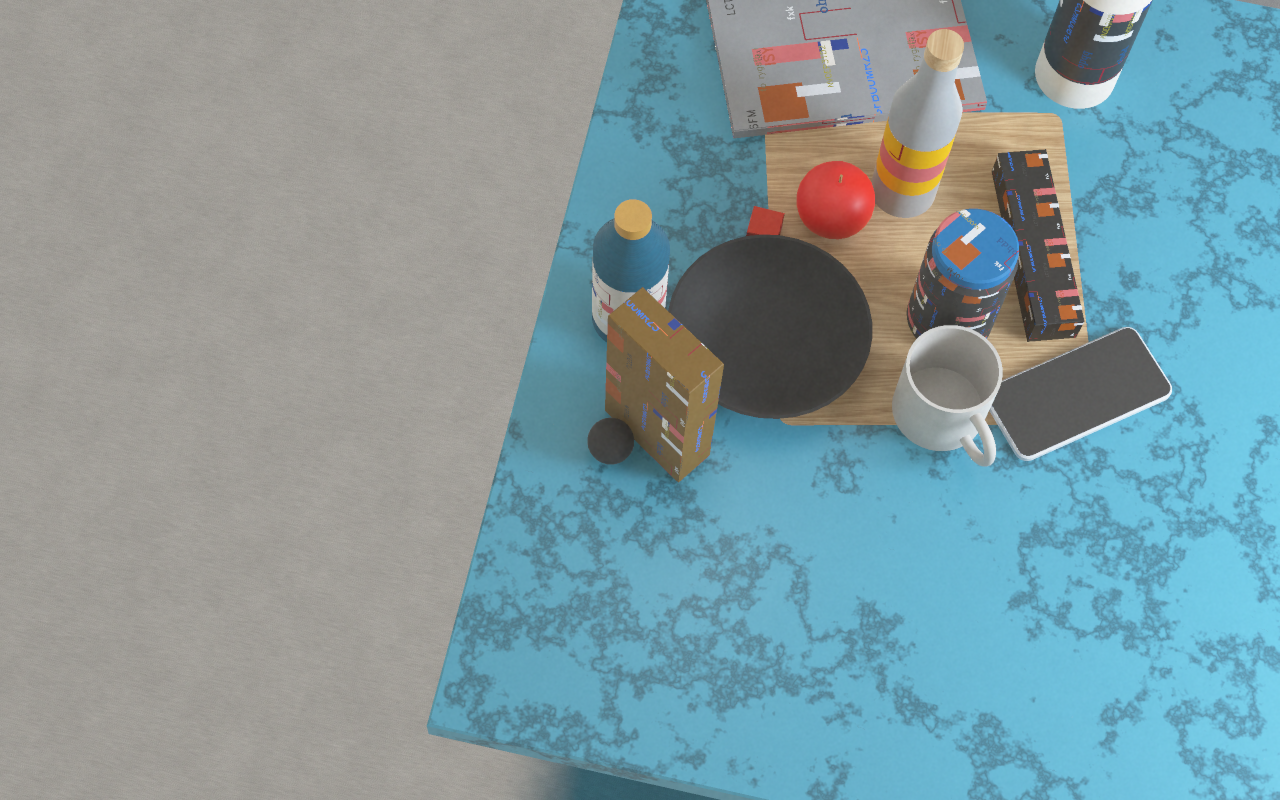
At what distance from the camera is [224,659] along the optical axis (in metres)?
2.34

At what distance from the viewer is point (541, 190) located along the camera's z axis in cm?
261.6

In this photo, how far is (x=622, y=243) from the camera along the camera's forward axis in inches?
63.24

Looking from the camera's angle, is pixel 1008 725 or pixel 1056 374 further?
pixel 1056 374

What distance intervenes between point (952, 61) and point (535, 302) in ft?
3.39

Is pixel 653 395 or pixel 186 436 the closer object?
pixel 653 395

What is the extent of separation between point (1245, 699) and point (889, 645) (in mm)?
294

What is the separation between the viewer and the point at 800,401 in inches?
67.18

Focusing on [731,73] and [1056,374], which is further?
[731,73]

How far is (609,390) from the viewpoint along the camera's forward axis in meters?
1.67

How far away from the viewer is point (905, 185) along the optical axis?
1.75 meters

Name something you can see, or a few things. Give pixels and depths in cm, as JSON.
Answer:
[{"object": "jar", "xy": [964, 273], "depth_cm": 162.5}, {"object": "ball", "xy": [610, 441], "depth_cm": 166.4}]

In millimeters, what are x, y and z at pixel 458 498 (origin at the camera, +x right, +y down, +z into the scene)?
(-223, 121, 2435)

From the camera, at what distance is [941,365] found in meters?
1.73

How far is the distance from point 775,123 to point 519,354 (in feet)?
2.53

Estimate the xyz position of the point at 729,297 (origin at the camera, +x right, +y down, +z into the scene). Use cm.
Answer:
(7.9, -9.1, 175.6)

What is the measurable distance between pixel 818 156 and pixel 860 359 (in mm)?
229

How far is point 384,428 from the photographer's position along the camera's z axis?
2.47 m
